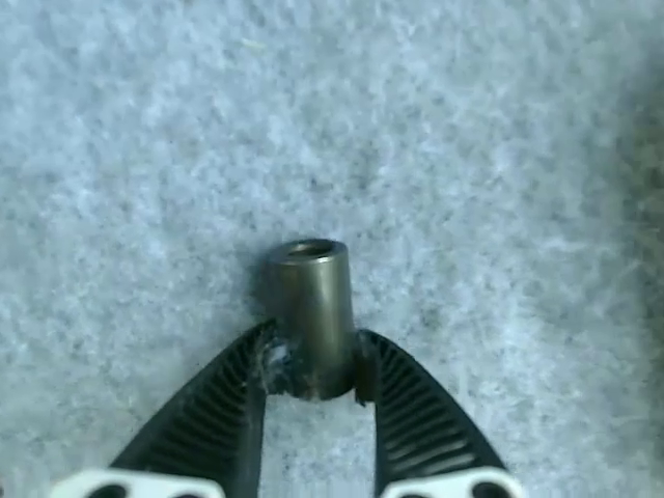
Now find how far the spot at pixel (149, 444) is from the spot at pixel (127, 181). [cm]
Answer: 5.8 cm
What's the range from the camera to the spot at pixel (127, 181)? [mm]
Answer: 106 mm
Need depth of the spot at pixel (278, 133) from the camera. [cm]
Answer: 10.3 cm
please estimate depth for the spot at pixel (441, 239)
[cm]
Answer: 11.1 cm
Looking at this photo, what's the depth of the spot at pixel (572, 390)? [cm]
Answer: 12.4 cm
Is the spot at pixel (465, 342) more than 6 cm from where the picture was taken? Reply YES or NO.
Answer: YES
